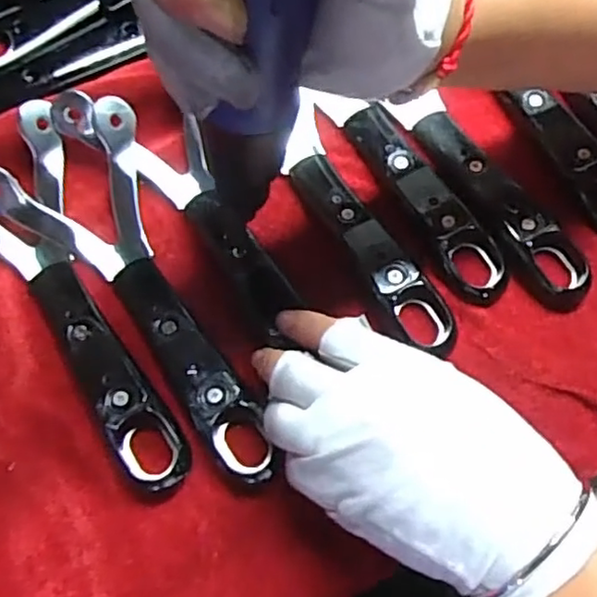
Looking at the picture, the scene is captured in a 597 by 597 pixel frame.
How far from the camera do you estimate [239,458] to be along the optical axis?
286 mm

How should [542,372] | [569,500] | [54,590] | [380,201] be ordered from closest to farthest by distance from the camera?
[569,500] < [54,590] < [542,372] < [380,201]

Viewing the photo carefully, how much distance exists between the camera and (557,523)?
0.734 feet

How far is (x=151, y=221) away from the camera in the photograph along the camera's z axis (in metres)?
0.34

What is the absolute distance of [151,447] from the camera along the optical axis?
0.29 meters

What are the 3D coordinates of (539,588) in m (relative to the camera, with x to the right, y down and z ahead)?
(0.080, 0.097, 0.213)

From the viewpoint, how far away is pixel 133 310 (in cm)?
31.6

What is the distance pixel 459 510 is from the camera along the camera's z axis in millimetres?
221

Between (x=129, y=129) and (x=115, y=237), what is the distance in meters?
0.06

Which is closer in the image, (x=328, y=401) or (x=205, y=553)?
(x=328, y=401)

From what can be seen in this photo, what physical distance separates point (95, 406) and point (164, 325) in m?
0.05

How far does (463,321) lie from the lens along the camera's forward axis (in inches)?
12.46

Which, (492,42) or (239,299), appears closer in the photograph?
(492,42)

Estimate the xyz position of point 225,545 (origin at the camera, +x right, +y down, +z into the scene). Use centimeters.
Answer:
(-3.2, 10.8, 27.9)

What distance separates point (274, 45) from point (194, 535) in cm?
20.5

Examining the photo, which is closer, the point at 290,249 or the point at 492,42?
the point at 492,42

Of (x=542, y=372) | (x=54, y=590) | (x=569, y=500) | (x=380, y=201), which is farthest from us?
(x=380, y=201)

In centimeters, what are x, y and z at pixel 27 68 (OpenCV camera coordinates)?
(-15.1, -12.8, 35.4)

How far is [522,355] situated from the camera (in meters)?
0.31

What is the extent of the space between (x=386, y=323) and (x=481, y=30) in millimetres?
138

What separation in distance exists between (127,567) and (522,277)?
231 millimetres

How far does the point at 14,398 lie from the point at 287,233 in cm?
15.6

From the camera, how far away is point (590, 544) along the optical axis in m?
0.22
